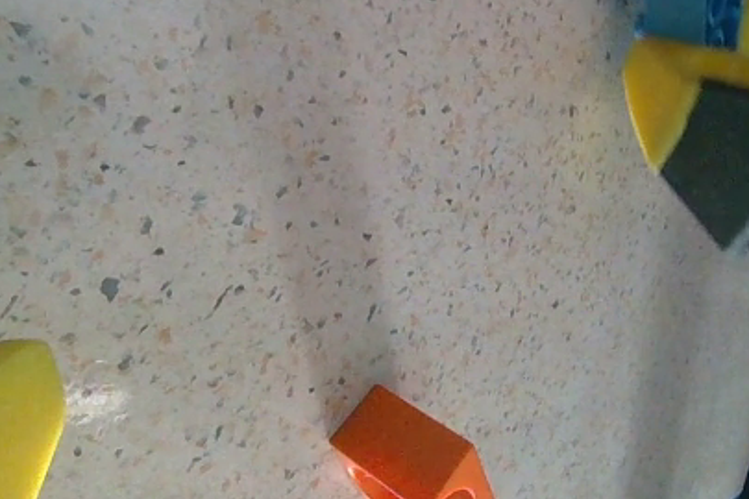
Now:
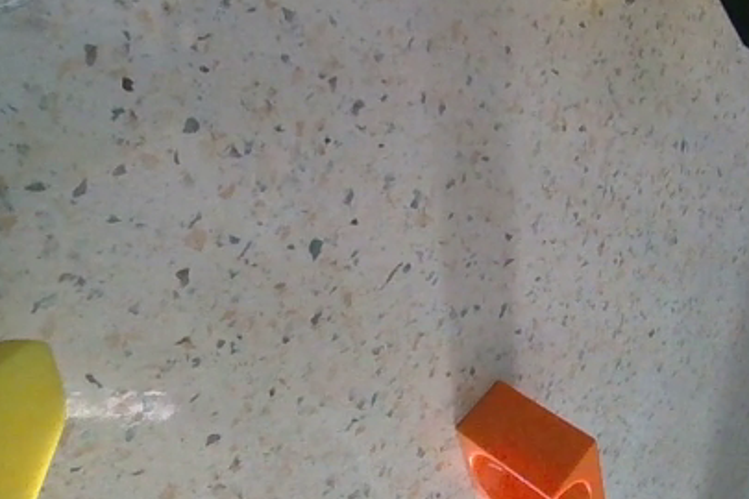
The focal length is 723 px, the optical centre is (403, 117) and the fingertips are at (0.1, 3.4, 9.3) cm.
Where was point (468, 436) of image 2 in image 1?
[343, 450]
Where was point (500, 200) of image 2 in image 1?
[350, 199]
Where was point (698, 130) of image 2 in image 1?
[587, 92]
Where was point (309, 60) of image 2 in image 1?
[62, 78]
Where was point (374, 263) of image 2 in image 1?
[194, 291]
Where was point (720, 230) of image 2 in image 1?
[624, 189]
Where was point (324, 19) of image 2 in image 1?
[75, 29]
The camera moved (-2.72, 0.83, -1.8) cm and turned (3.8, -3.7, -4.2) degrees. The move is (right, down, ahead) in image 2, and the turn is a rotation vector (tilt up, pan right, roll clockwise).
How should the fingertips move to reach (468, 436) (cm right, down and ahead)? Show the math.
Same point in image 1: (343, 450)
Lens distortion: small
With the camera's turn undone = (343, 450) rotated by (-3.8, 3.7, 4.2) degrees = (362, 505)
Shift in x = 362 - 468 = -106 px
Pixels from centre = 362 - 403 = -41 px
Depth = (focal length * move right - pixels from centre * move ahead) / shift = (723 * (-2.72) - (-41) * (-1.8)) / (-106) = (-1966.56 - 73.8) / (-106) = -2040.36 / (-106) = 19.2 cm
Right of the camera = (x - centre x) * depth / focal length = (468 - 403) * 19.2 / 723 = 1.7 cm
Down from the camera = (y - centre y) * depth / focal length = (436 - 117) * 19.2 / 723 = 8.5 cm
From the fingertips = (right, down, depth) - fingertips = (1.7, 8.5, 19.2) - (0.1, 3.4, 9.3) = (1.6, 5.1, 9.9) cm
Is that point where the fingertips would close? no
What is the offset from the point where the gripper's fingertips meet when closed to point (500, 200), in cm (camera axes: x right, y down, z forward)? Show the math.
Same point in image 1: (350, 199)
Lens distortion: small
With the camera's turn undone = (350, 199) rotated by (-3.8, 3.7, 4.2) degrees = (389, 245)
Shift in x = 389 - 500 = -111 px
Pixels from centre = 389 - 403 = -14 px
Depth = (focal length * move right - pixels from centre * move ahead) / shift = (723 * (-2.72) - (-14) * (-1.8)) / (-111) = (-1966.56 - 25.2) / (-111) = -1991.76 / (-111) = 17.9 cm
Right of the camera = (x - centre x) * depth / focal length = (500 - 403) * 17.9 / 723 = 2.4 cm
Down from the camera = (y - centre y) * depth / focal length = (200 - 117) * 17.9 / 723 = 2.1 cm
From the fingertips = (right, down, depth) - fingertips = (2.4, 2.1, 17.9) - (0.1, 3.4, 9.3) = (2.3, -1.3, 8.6) cm
Is that point where the fingertips would close? no
